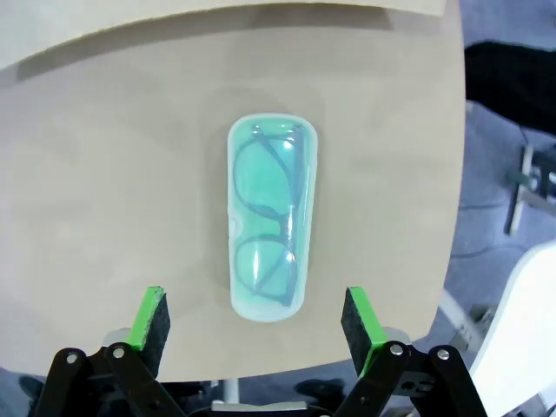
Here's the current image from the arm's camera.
In the real world, how wide is the mint-green translucent oblong case @ (271, 145)?
A) 2.3 inches
B) 1.1 inches
C) 5.1 inches
D) 11.2 inches
A

